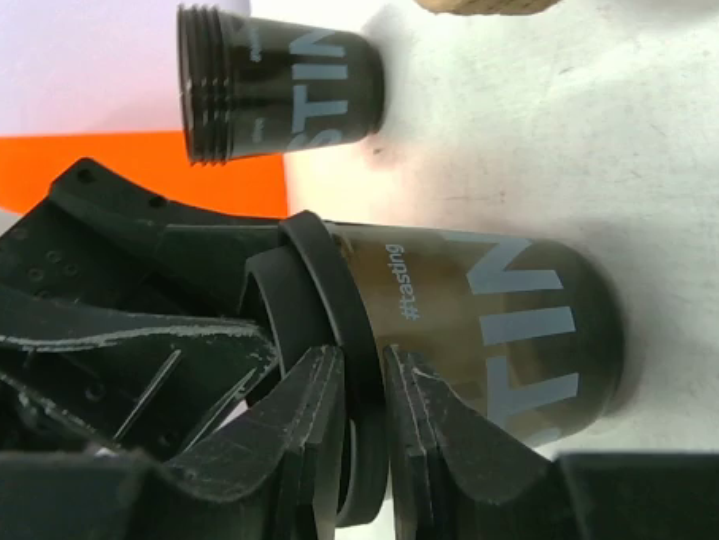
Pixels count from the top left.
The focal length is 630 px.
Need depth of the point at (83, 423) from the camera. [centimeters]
20.9 cm
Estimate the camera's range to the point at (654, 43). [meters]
0.172 m
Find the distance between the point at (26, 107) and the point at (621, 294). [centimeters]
71.3 cm
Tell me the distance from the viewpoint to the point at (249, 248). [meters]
0.222 m
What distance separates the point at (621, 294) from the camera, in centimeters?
19.3 cm
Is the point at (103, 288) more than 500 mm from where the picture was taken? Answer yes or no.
no
